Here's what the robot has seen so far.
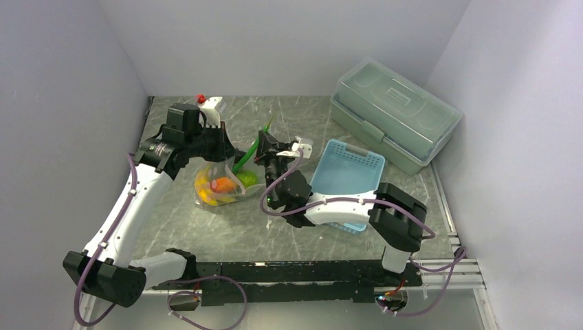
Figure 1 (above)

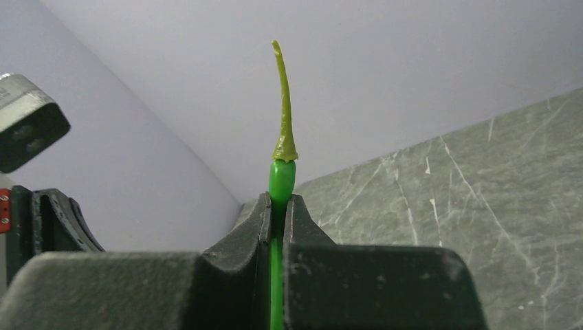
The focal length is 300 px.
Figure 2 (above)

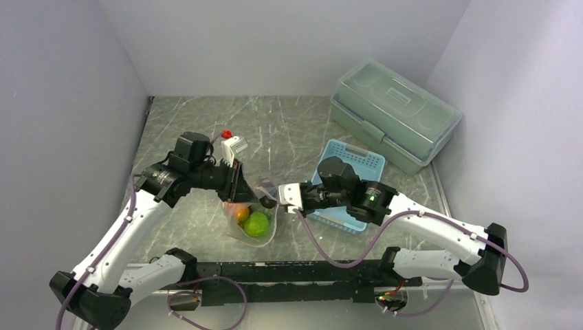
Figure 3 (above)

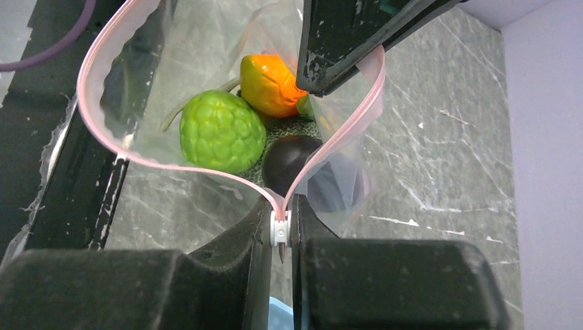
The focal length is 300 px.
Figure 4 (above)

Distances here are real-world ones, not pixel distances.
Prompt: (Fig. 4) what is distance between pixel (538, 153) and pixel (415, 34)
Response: 13.8 inches

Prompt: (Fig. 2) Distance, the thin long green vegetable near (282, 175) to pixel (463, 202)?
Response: 16.0 inches

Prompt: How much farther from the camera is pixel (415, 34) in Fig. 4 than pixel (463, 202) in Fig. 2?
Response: 5.4 inches

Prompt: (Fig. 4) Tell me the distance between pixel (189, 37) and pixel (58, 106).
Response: 6.7 inches

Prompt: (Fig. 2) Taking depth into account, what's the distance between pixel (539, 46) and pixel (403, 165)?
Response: 11.1 inches

